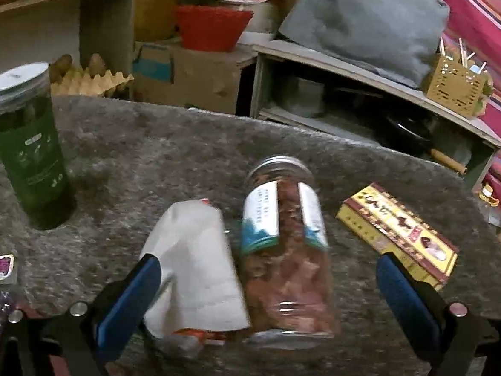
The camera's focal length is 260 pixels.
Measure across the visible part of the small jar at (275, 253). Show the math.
Actual size ≈ 5.2 cm
Endpoints: (242, 257), (327, 247)
Size in pixels = √((327 - 242)² + (257 - 247)²) = 86 px
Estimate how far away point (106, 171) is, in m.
0.23
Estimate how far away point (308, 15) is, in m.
0.73
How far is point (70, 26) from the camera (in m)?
0.56
